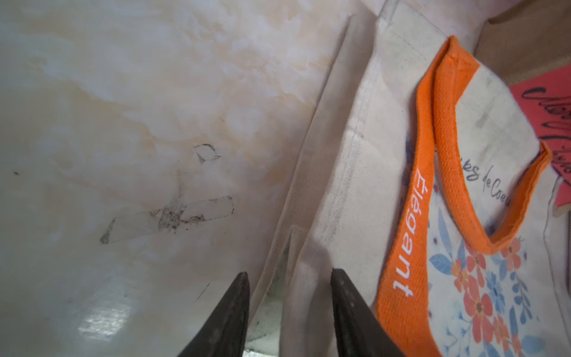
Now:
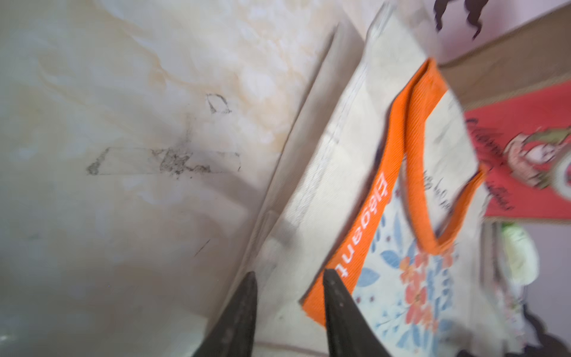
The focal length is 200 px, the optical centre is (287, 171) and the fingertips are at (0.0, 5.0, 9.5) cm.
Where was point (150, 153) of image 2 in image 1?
[148, 215]
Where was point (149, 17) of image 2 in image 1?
[134, 91]
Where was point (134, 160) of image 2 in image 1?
[136, 224]
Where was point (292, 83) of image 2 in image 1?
[284, 108]
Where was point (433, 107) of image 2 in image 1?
[464, 87]
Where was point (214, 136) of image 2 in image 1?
[205, 185]
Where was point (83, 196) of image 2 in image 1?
[99, 263]
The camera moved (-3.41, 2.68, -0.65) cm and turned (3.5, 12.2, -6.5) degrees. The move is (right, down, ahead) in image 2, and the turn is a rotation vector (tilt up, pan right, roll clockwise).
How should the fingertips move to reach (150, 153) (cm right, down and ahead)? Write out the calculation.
In image 1: (148, 215)
Lens distortion: small
Corrected for the turn = (148, 215) rotated by (-3.5, -12.2, 6.5) degrees = (63, 216)
Disparity in x = 63 - 150 = -87 px
Pixels from centre = 63 - 287 = -224 px
Depth = (focal length × move right - pixels from centre × move ahead) / disparity = (200 × (-3.41) - (-224) × (-0.65)) / (-87) = (-682 - 145.6) / (-87) = -827.6 / (-87) = 9.5 cm
Right of the camera = (x - centre x) × depth / focal length = (150 - 287) × 9.5 / 200 = -6.5 cm
Down from the camera = (y - centre y) × depth / focal length = (153 - 171) × 9.5 / 200 = -0.9 cm
Offset = (right, down, depth) - fingertips = (-6.5, -0.9, 9.5) - (0.0, 5.0, 9.5) = (-6.5, -5.9, 0.0) cm
Between the fingers? no
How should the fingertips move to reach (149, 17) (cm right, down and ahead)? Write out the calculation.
In image 1: (134, 91)
Lens distortion: small
Corrected for the turn = (134, 91) rotated by (-3.5, -12.2, 6.5) degrees = (71, 67)
Disparity in x = 71 - 149 = -78 px
Pixels from centre = 71 - 287 = -216 px
Depth = (focal length × move right - pixels from centre × move ahead) / disparity = (200 × (-3.41) - (-216) × (-0.65)) / (-78) = (-682 - 140.4) / (-78) = -822.4 / (-78) = 10.5 cm
Right of the camera ≈ -7.3 cm
Down from the camera ≈ -7.6 cm
Offset = (right, down, depth) - fingertips = (-7.3, -7.6, 10.5) - (0.0, 5.0, 9.5) = (-7.3, -12.6, 1.0) cm
Between the fingers? no
